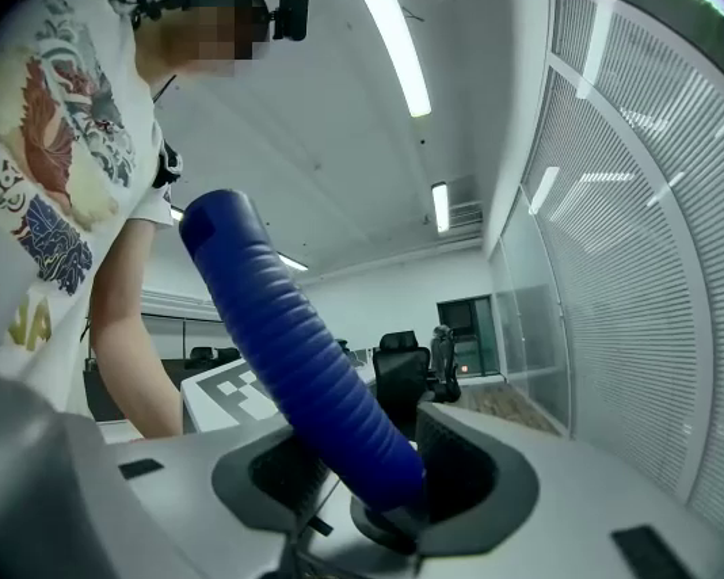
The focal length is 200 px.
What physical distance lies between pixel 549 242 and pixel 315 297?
16.684ft

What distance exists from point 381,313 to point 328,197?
2.736 metres

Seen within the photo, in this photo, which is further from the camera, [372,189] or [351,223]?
[351,223]

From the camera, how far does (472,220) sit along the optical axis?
12.225 feet

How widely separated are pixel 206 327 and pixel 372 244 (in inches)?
167.15

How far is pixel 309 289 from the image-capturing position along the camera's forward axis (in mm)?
5632

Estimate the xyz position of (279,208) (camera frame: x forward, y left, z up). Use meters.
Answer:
(3.467, 1.466, 1.467)

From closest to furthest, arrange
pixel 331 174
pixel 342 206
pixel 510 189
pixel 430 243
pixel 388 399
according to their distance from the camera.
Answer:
pixel 388 399 → pixel 510 189 → pixel 331 174 → pixel 342 206 → pixel 430 243

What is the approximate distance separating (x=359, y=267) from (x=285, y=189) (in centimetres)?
245.1

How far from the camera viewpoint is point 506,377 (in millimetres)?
3287

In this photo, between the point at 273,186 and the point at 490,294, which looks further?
the point at 490,294

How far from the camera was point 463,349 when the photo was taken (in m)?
4.093

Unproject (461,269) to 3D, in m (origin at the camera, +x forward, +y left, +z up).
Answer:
(4.213, -2.175, 0.472)

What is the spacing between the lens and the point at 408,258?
4516 millimetres

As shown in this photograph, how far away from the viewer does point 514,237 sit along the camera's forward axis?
215.7cm

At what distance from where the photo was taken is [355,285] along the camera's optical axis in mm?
5118

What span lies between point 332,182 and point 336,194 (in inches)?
11.71

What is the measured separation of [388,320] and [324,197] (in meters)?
2.899

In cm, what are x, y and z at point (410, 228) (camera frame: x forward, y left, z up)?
(458.8, -109.7, 141.8)

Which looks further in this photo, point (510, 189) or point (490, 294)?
point (490, 294)

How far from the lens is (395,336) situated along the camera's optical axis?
70.41 inches

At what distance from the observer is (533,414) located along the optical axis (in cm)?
171.8

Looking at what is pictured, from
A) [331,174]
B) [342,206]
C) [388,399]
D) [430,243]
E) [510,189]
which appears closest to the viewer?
[388,399]
